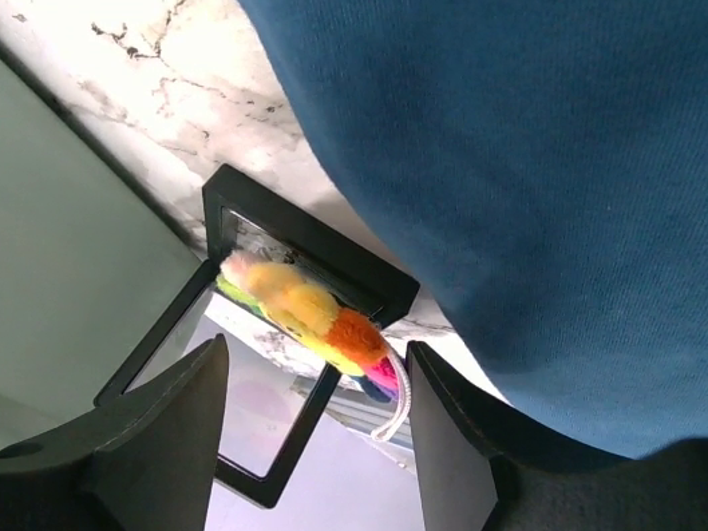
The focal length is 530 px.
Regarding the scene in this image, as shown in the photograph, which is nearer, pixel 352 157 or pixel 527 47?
pixel 527 47

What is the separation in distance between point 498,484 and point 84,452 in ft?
0.18

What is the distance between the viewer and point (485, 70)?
0.07 metres

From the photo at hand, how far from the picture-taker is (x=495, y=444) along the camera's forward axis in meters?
0.07

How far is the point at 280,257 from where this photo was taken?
0.532ft

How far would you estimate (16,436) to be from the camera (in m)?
0.17

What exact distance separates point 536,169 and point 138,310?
176mm

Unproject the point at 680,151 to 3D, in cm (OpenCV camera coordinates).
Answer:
(4.4, -1.5, 7.2)

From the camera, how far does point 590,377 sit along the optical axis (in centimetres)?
12.7

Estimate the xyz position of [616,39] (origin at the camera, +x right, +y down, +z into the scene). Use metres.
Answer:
(0.031, -0.027, 0.063)

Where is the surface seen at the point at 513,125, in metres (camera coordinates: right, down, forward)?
(0.024, -0.021, 0.080)

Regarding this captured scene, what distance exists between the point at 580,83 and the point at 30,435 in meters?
0.20

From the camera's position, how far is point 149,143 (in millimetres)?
170

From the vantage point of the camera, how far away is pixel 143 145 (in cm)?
17.3

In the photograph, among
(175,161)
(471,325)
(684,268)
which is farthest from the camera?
(175,161)

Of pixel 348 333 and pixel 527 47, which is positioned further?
pixel 348 333

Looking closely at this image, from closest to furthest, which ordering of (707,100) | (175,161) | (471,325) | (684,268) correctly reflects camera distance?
(707,100)
(684,268)
(471,325)
(175,161)

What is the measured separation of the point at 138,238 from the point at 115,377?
5.6 centimetres

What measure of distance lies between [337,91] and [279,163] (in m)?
0.06

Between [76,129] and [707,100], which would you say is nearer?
[707,100]

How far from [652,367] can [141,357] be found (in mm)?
164

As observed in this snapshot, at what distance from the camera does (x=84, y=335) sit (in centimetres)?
19.1

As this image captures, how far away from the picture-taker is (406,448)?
0.42 metres
